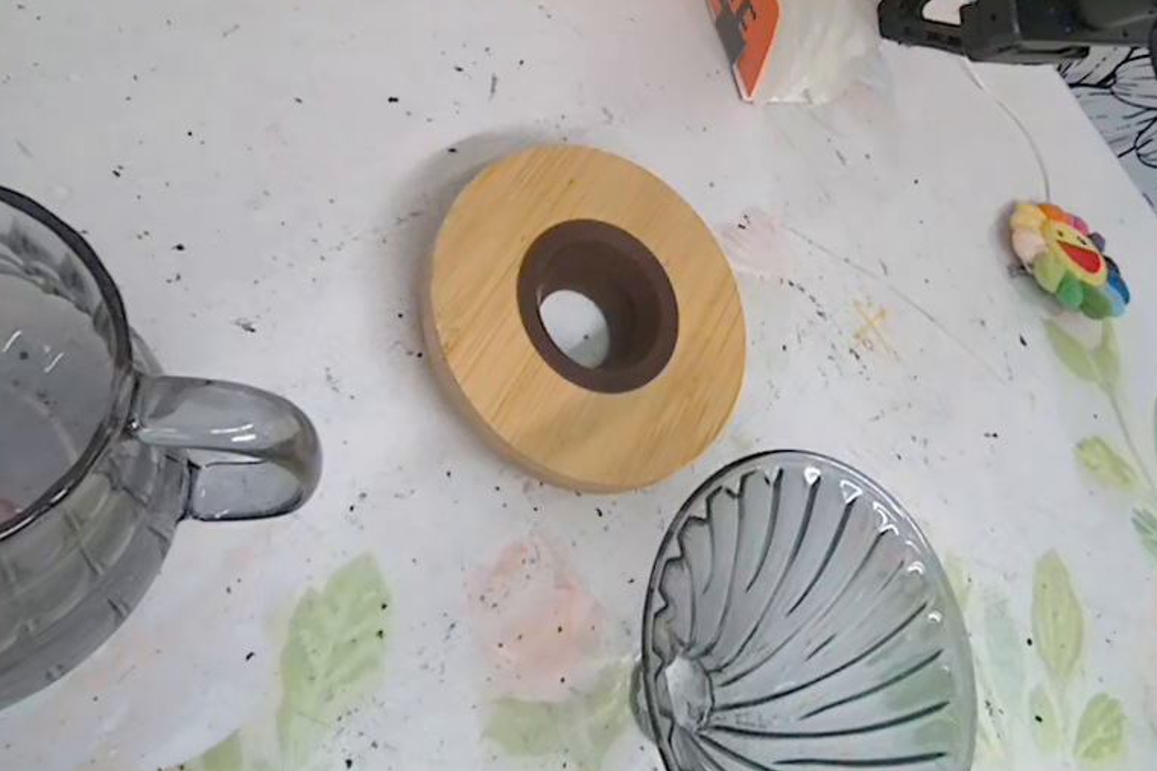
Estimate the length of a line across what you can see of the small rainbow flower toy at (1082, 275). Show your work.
True span ≈ 7.6 cm
Edges: (1011, 204), (1122, 315)
Span in pixels = √((1122 - 1011)² + (315 - 204)²) = 157 px
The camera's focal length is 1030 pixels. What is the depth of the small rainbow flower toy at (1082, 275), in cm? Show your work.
Distance = focal length × true span / span in pixels = 1030 × 7.6 / 157 = 49.9 cm
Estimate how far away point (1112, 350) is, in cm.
54.1
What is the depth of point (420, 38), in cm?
39.9
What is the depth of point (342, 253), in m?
0.349
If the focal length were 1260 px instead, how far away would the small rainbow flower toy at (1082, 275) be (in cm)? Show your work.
Distance = focal length × true span / span in pixels = 1260 × 7.6 / 157 = 61.0 cm
